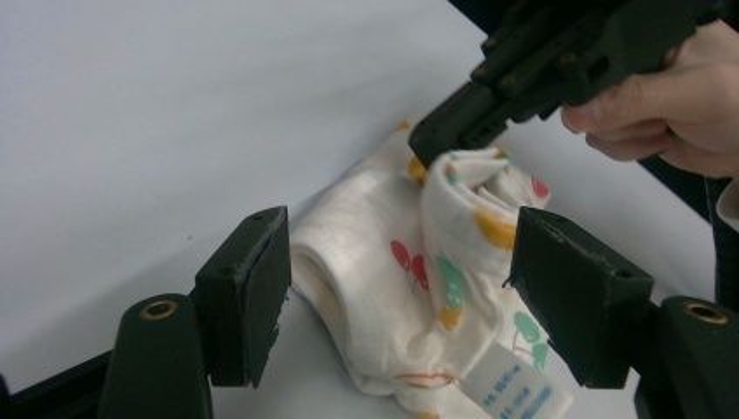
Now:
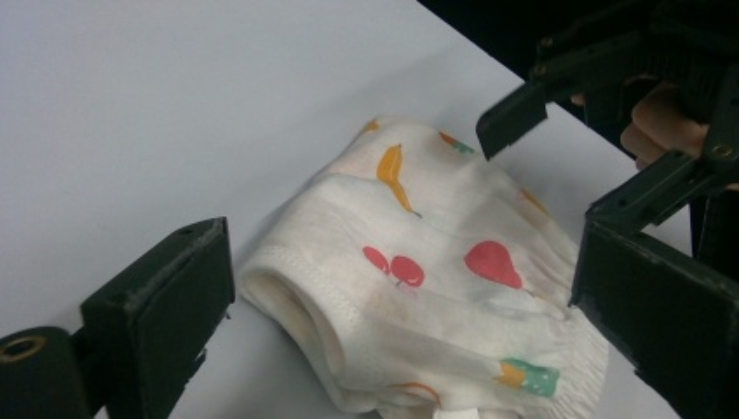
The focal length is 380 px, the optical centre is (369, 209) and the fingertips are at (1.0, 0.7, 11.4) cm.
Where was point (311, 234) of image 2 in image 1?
[345, 221]
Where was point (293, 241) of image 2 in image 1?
[329, 225]
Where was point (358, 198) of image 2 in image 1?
[390, 192]
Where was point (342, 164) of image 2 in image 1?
[377, 159]
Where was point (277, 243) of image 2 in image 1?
[314, 225]
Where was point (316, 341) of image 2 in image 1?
[339, 324]
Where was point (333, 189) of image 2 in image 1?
[368, 181]
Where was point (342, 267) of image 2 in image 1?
[368, 256]
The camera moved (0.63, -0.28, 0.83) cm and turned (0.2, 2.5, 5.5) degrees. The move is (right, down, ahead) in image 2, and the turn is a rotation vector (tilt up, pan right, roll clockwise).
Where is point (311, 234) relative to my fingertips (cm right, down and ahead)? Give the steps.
In image 1: (345, 221)
Lens distortion: small
Without the rotation = (345, 221) rotated by (-0.2, -2.5, -5.5) degrees = (330, 225)
Disparity in x = 330 - 311 = 19 px
Pixels from centre = 330 - 369 = -39 px
Depth = (focal length · move right - pixels from centre · move ahead) / disparity = (380 · 0.63 - (-39) · 0.83) / 19 = (239.4 - (-32.37)) / 19 = 271.77 / 19 = 14.3 cm
Right of the camera = (x - centre x) · depth / focal length = (311 - 369) · 14.3 / 380 = -2.2 cm
Down from the camera = (y - centre y) · depth / focal length = (234 - 209) · 14.3 / 380 = 0.9 cm
Offset = (right, down, depth) - fingertips = (-2.2, 0.9, 14.3) - (1.0, 0.7, 11.4) = (-3.2, 0.2, 2.9) cm
Between the fingers? no
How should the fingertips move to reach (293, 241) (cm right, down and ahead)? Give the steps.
In image 1: (329, 225)
Lens distortion: small
Without the rotation = (329, 225) rotated by (-0.2, -2.5, -5.5) degrees = (314, 231)
Disparity in x = 314 - 293 = 21 px
Pixels from centre = 314 - 369 = -55 px
Depth = (focal length · move right - pixels from centre · move ahead) / disparity = (380 · 0.63 - (-55) · 0.83) / 21 = (239.4 - (-45.65)) / 21 = 285.05 / 21 = 13.6 cm
Right of the camera = (x - centre x) · depth / focal length = (293 - 369) · 13.6 / 380 = -2.7 cm
Down from the camera = (y - centre y) · depth / focal length = (241 - 209) · 13.6 / 380 = 1.1 cm
Offset = (right, down, depth) - fingertips = (-2.7, 1.1, 13.6) - (1.0, 0.7, 11.4) = (-3.7, 0.4, 2.2) cm
Between the fingers? no
